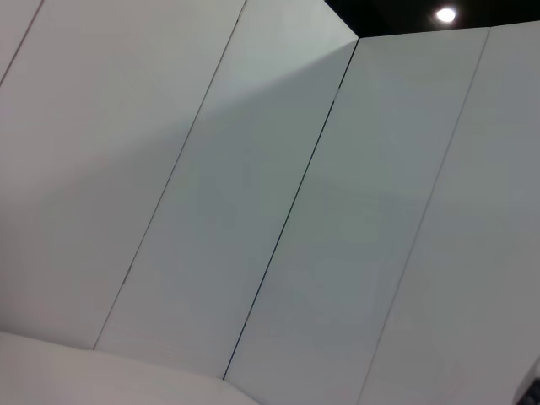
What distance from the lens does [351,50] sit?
1539 millimetres

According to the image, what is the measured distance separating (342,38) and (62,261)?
99.4 cm

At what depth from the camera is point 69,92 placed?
1.021 meters

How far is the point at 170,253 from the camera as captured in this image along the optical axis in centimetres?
120.7

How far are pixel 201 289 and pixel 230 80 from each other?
1.711ft

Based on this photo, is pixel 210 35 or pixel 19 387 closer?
pixel 19 387

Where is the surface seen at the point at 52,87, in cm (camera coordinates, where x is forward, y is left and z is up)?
(100.1, 40.8, 23.0)

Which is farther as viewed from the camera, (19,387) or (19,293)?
(19,293)

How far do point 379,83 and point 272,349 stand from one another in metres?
0.772

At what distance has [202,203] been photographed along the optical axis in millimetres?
1249

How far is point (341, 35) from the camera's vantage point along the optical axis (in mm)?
1506

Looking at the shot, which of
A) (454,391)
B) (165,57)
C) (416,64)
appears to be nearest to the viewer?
(454,391)

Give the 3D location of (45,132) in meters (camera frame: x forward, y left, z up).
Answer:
(1.002, 0.422, 0.142)

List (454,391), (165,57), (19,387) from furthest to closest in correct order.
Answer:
(165,57), (454,391), (19,387)

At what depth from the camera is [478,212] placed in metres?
1.093

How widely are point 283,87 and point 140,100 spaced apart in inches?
16.55

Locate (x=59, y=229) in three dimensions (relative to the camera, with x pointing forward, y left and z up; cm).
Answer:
(104.0, 41.1, -4.7)

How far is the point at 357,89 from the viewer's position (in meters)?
1.466

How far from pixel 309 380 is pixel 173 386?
31.5 centimetres

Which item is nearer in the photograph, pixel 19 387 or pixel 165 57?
pixel 19 387

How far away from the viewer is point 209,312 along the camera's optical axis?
1.298 meters

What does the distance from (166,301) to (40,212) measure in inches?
14.14

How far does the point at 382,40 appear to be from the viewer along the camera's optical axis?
1493 mm
